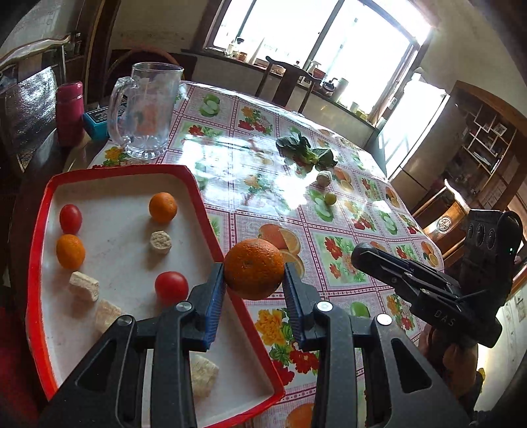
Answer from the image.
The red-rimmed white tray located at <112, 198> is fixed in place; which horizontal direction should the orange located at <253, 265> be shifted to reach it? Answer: left
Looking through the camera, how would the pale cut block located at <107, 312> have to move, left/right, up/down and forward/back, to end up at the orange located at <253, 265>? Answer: right: 119 mm; up: 53 mm; back: 15 mm
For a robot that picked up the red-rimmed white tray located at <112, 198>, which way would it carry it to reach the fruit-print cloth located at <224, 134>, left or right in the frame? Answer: right
